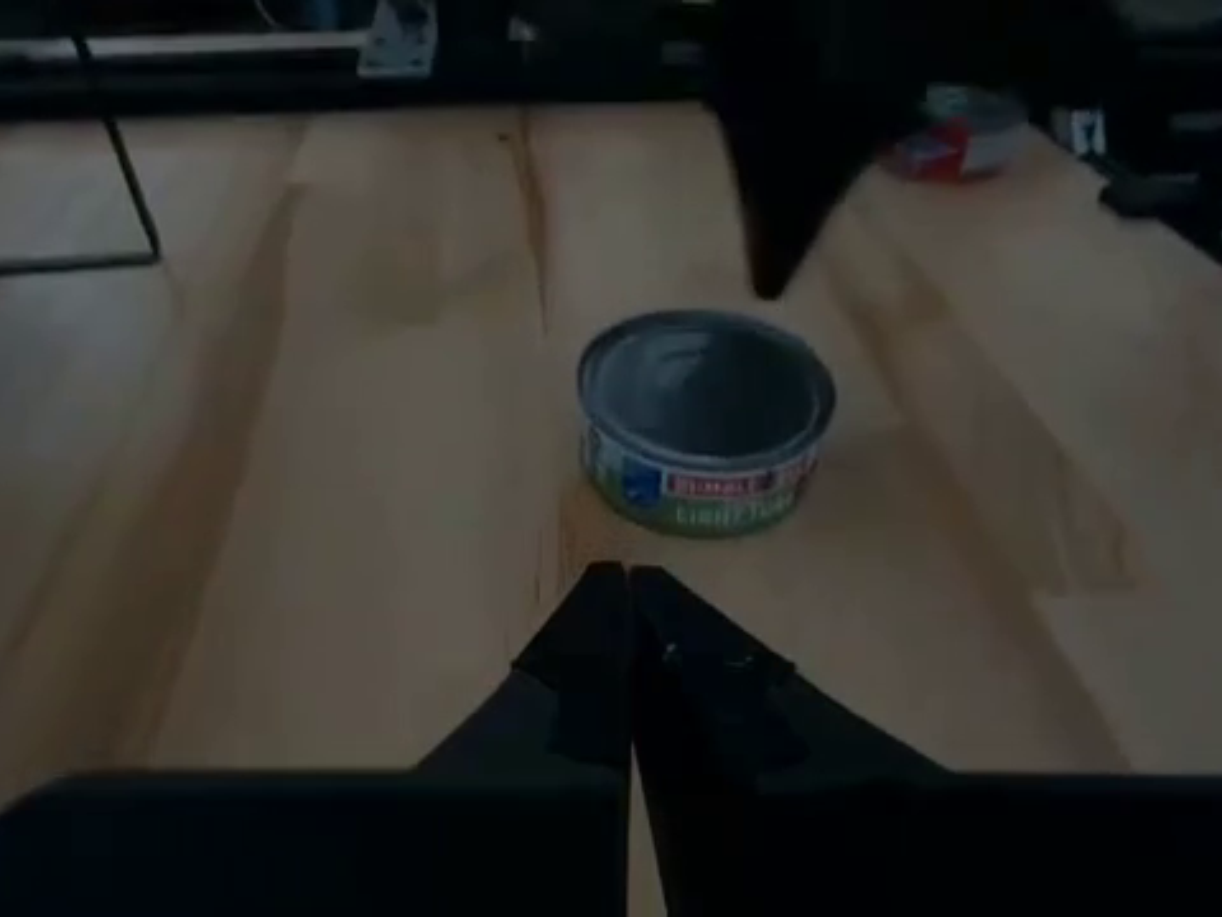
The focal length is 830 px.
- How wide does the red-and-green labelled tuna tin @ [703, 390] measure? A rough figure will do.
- 8cm.
